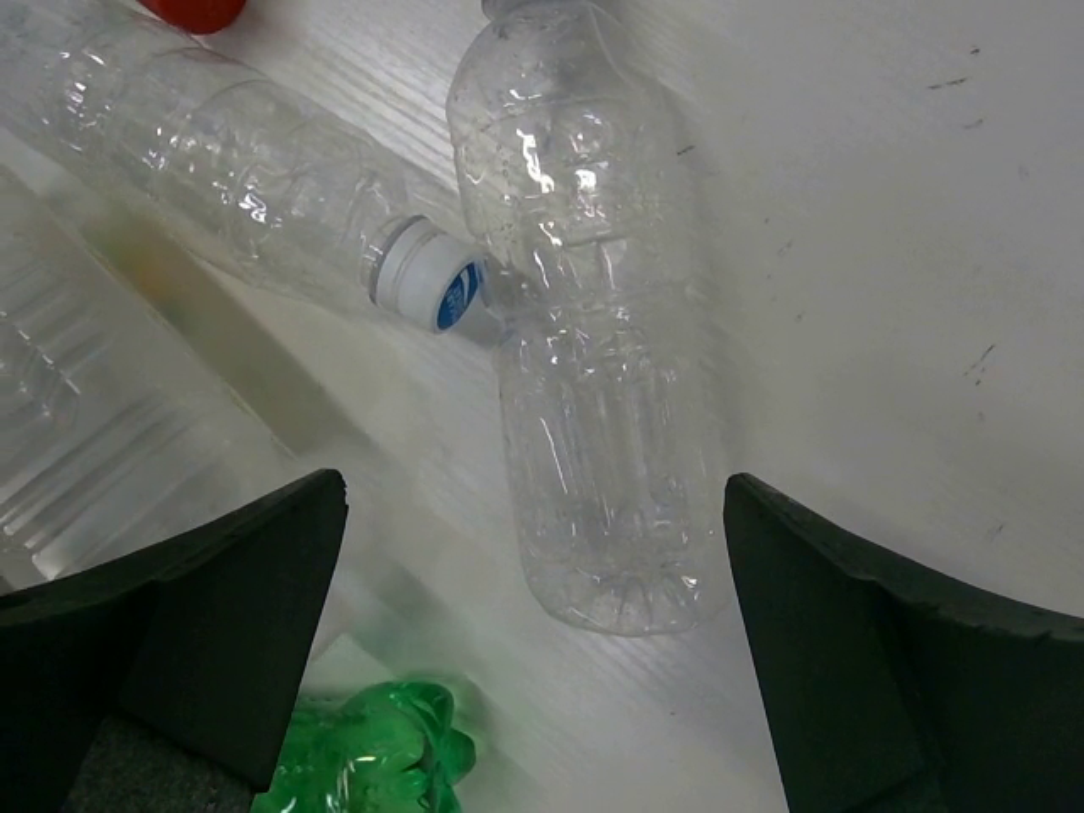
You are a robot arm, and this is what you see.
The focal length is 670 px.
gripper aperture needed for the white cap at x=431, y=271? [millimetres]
about 30 mm

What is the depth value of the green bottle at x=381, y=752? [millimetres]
about 227 mm

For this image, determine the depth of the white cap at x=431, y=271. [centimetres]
about 19.9 cm

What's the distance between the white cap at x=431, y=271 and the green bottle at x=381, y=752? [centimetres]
about 16.4 cm

